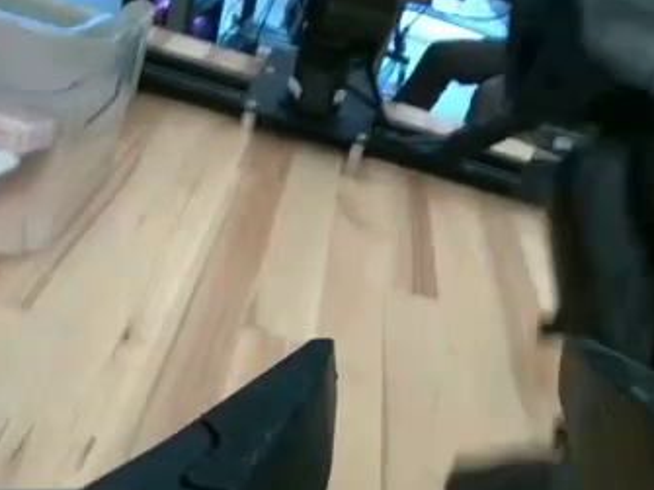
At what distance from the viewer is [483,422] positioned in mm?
366

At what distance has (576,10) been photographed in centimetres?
23.4

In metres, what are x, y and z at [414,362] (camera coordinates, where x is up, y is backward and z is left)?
(-0.075, -0.398, -0.057)

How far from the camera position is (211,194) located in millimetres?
501

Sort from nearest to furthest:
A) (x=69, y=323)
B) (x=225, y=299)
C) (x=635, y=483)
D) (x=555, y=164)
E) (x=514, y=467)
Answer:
(x=635, y=483)
(x=514, y=467)
(x=555, y=164)
(x=69, y=323)
(x=225, y=299)

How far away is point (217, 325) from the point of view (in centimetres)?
38.2

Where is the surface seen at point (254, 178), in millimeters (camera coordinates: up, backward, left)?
(55, -539, 58)

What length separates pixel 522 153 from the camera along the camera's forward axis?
706mm

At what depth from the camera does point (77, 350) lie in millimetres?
340

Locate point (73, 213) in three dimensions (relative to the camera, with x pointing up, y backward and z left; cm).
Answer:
(2.0, -43.7, 16.5)

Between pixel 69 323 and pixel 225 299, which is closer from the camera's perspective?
pixel 69 323

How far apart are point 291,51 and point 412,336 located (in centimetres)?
43.6

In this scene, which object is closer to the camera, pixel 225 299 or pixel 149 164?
pixel 225 299

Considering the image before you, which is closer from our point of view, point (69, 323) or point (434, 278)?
point (69, 323)

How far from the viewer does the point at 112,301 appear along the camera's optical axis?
0.38 meters

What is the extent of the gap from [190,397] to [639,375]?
28.0 centimetres

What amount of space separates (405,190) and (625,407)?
1.728ft

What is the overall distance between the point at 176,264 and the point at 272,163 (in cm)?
18.1

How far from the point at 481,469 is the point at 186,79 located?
0.53 meters

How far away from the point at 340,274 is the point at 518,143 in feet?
1.22

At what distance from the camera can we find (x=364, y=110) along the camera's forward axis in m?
0.65

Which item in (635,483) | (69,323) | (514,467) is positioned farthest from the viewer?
(69,323)

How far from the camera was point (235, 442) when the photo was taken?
7.0 centimetres
